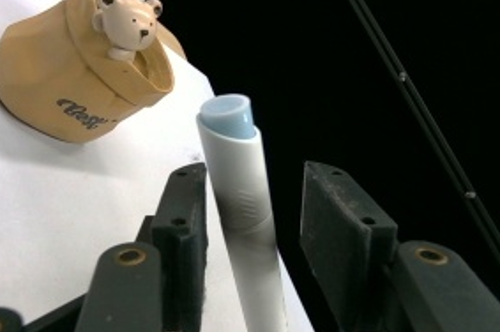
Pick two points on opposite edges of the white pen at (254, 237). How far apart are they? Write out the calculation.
Physical size ≈ 1.2 cm
Edges: (227, 243), (274, 233)
Size in the image = √((274 − 227)² + (243 − 233)²) = 48 px
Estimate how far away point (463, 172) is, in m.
1.03
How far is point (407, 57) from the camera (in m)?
1.09
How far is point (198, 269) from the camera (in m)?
0.08
